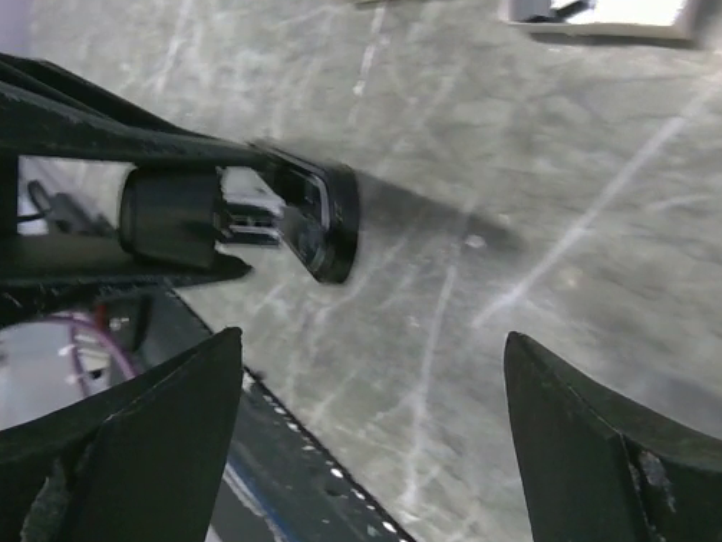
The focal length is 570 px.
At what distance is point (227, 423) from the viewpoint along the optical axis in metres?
0.137

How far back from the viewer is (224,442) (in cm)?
13.6

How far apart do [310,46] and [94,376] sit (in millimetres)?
369

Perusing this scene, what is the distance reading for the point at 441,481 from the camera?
0.234 metres

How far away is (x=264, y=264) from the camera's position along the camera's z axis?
31.6 centimetres

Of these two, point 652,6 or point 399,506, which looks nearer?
point 652,6

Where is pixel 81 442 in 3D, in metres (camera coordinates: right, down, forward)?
(-0.038, 0.023, 0.078)

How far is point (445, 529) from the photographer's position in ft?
0.766

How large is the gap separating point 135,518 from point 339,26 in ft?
0.754

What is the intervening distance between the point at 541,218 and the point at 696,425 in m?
0.081

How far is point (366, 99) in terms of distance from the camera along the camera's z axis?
251mm

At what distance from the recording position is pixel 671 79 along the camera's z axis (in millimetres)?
160

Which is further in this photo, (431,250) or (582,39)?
(431,250)

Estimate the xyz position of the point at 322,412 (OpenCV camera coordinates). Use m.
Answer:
(-0.019, 0.072, 0.288)

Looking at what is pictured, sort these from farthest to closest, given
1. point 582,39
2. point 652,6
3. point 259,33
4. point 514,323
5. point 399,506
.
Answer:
1. point 259,33
2. point 399,506
3. point 514,323
4. point 582,39
5. point 652,6

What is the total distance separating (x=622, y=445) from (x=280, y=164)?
0.127m

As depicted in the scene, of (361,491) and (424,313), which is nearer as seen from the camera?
(424,313)

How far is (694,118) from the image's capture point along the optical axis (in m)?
0.156

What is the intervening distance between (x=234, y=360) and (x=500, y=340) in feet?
0.347

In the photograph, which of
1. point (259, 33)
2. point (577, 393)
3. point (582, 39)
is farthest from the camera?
point (259, 33)

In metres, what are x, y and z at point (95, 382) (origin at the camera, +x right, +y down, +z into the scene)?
(-0.231, 0.097, 0.503)

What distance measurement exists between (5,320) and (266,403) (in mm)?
193

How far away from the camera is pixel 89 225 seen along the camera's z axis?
49.8cm
